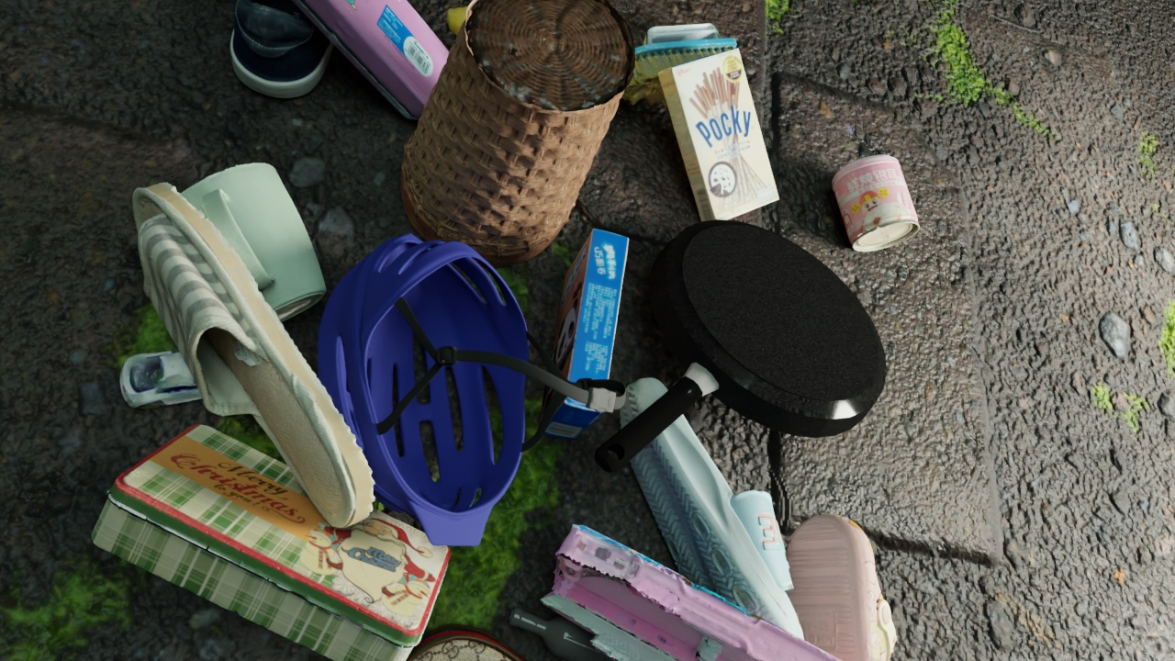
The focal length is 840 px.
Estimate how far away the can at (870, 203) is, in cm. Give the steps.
Edges: (860, 158), (890, 247)
True size across the line of sight ≈ 9.3 cm
Size in the image = sqrt((890 - 860)^2 + (247 - 158)^2) = 94 px
Depth = focal length * true size / size in the image = 840 * 9.3 / 94 = 83.1 cm
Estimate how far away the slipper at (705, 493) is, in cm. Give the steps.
Edges: (635, 382), (799, 638)
True size across the line of sight ≈ 23.7 cm
Size in the image = sqrt((799 - 635)^2 + (638 - 382)^2) = 304 px
Depth = focal length * true size / size in the image = 840 * 23.7 / 304 = 65.5 cm
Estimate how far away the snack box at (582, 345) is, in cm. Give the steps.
Edges: (601, 229), (570, 438)
True size across the line of sight ≈ 17.0 cm
Size in the image = sqrt((601 - 570)^2 + (438 - 229)^2) = 211 px
Depth = focal length * true size / size in the image = 840 * 17.0 / 211 = 67.7 cm
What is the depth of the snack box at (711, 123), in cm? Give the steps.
Edges: (697, 59), (742, 214)
True size across the line of sight ≈ 15.3 cm
Size in the image = sqrt((742 - 697)^2 + (214 - 59)^2) = 161 px
Depth = focal length * true size / size in the image = 840 * 15.3 / 161 = 79.8 cm
